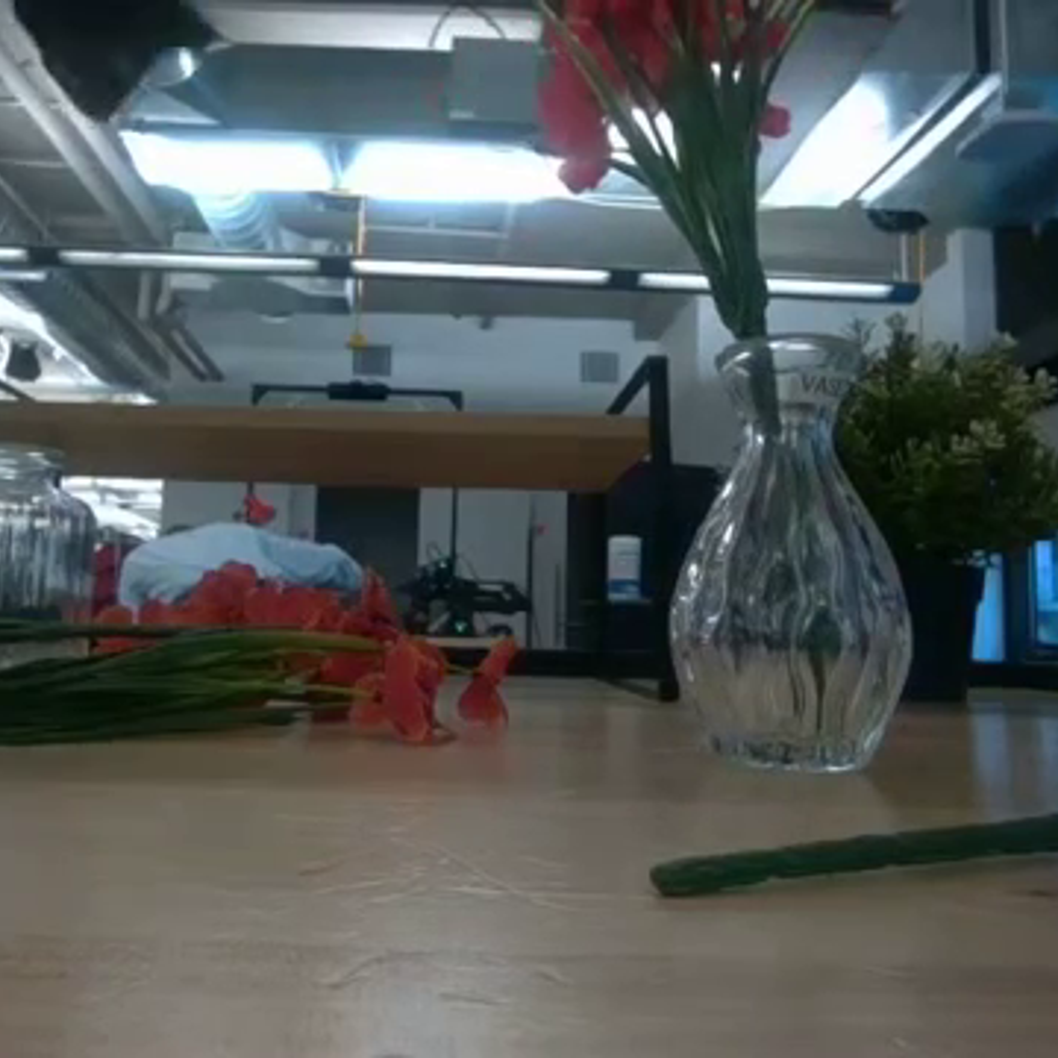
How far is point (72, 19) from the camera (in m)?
0.350
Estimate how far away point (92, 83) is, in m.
0.422
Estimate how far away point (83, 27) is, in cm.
34.9
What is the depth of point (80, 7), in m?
0.351
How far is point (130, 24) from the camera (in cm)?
34.2
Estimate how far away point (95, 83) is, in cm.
42.2
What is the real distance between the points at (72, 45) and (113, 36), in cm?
2.5
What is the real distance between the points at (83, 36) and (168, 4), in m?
0.039
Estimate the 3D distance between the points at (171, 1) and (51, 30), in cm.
5.3
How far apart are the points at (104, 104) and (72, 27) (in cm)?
6.7
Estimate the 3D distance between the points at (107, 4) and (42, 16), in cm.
2.7
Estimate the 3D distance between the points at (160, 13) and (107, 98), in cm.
9.3
